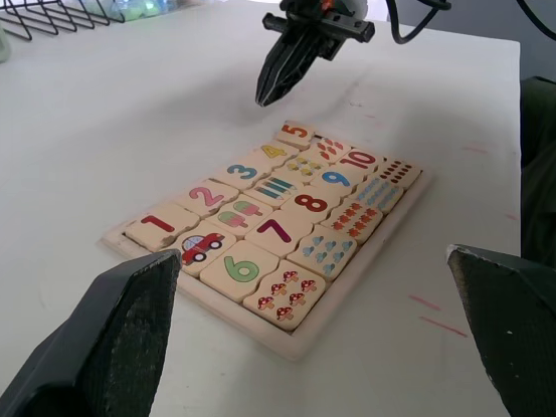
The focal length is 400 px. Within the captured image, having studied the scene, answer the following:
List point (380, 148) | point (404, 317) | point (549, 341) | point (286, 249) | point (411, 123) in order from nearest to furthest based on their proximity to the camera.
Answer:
1. point (549, 341)
2. point (404, 317)
3. point (286, 249)
4. point (380, 148)
5. point (411, 123)

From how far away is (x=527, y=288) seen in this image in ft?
0.233

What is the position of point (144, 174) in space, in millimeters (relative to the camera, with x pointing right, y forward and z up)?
(-92, 273, 23)

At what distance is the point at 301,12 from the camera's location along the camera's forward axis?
0.336 meters

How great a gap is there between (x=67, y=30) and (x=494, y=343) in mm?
662

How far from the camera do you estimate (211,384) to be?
154 millimetres

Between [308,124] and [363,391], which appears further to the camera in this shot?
[308,124]

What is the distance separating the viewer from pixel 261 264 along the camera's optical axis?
0.205m

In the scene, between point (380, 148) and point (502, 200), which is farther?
point (380, 148)

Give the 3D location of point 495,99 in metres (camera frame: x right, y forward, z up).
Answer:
(0.244, 0.445, 0.122)

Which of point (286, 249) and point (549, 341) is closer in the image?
point (549, 341)

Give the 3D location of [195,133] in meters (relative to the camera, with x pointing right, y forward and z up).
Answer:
(-0.068, 0.329, 0.062)

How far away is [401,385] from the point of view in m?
0.159

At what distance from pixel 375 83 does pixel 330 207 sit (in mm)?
272

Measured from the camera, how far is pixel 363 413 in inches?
5.86

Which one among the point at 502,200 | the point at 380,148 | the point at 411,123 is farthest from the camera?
the point at 411,123

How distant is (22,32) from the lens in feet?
1.787

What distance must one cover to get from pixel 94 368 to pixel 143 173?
231 millimetres

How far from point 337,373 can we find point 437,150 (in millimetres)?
238

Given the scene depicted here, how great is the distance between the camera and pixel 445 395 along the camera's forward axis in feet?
0.513

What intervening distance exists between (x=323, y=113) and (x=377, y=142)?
0.068 m

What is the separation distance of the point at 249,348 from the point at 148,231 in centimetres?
9.1

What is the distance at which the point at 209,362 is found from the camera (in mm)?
162
